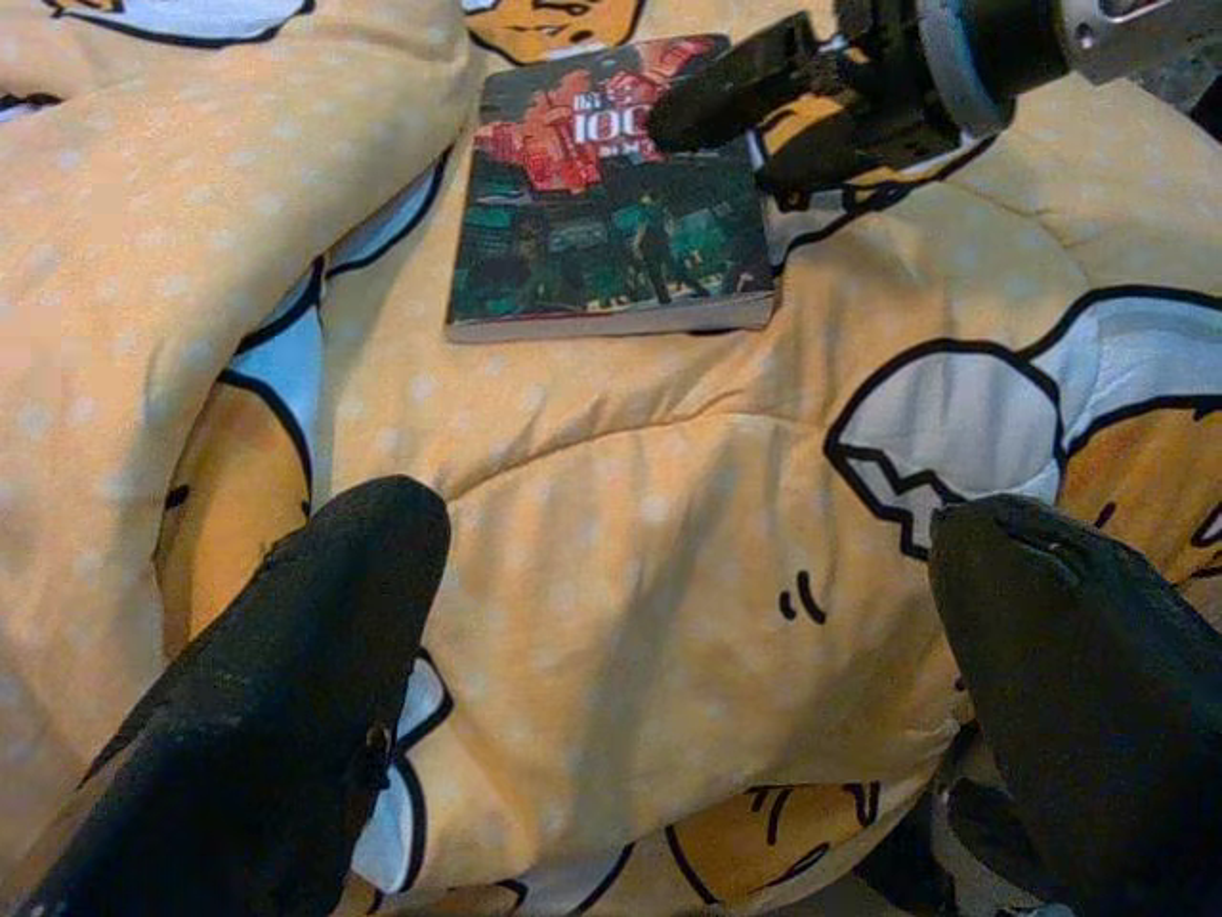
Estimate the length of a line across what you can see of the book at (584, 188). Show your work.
Real span ≈ 13.0 cm
Endpoints: (469, 194), (753, 180)
Apparent span = √((753 − 469)² + (194 − 180)²) = 284 px
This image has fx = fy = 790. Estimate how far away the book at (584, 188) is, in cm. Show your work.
Distance = focal length × real span / apparent span = 790 × 13.0 / 284 = 36.2 cm
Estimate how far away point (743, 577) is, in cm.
31.8
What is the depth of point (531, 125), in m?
0.388
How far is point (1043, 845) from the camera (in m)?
0.076
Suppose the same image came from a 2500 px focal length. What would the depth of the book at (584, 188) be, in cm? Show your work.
Distance = focal length × real span / apparent span = 2500 × 13.0 / 284 = 114.4 cm
